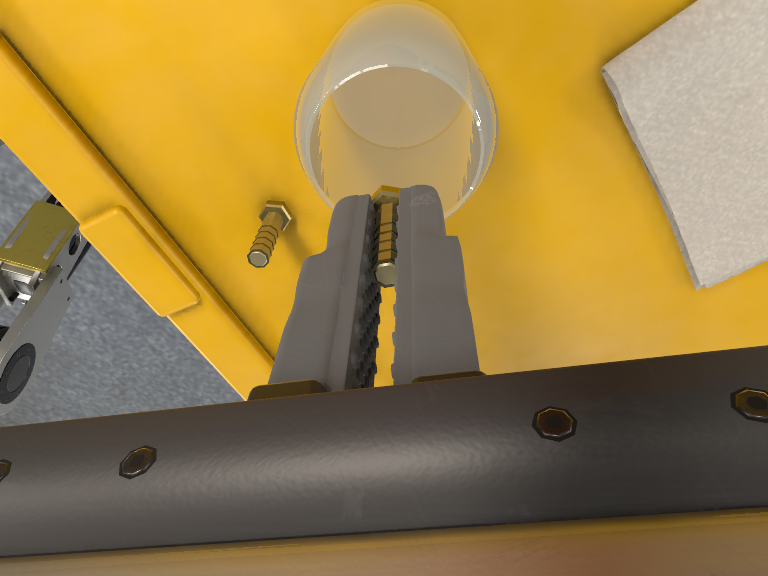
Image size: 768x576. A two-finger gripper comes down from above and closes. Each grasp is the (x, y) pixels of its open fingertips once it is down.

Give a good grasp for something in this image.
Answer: [[242, 212], [302, 237]]

